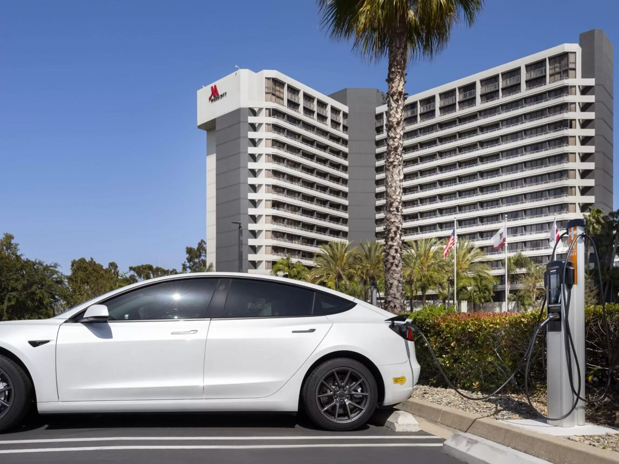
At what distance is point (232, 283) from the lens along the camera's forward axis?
630cm

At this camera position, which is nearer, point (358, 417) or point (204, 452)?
point (204, 452)

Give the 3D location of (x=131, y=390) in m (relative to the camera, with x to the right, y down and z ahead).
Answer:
(-1.62, 1.45, 5.82)

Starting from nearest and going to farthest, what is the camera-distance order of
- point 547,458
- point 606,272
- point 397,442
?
point 547,458
point 397,442
point 606,272

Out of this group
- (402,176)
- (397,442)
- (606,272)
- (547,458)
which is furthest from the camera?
(606,272)

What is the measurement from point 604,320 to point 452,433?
1871mm

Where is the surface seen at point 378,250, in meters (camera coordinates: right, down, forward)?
(7.37, 1.94, 67.56)

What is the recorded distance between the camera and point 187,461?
477 cm

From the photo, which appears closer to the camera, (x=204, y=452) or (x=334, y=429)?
(x=204, y=452)

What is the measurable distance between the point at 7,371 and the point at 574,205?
3229 inches

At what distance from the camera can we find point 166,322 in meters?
6.00

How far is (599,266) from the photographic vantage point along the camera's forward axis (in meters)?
5.52

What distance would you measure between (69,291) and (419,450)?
48.2 metres

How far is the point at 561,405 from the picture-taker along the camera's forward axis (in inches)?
225

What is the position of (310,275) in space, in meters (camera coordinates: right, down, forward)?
(0.16, 4.84, 70.63)

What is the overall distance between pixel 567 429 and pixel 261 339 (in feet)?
9.37

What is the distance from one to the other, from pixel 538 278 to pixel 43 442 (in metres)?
71.8

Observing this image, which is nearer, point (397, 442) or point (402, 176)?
point (397, 442)

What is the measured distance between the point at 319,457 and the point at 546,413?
283cm

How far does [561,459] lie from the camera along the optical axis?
15.2 feet

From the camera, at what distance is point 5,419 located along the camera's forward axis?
5.67 m

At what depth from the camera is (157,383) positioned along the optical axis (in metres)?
5.83

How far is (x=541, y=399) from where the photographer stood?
716 cm
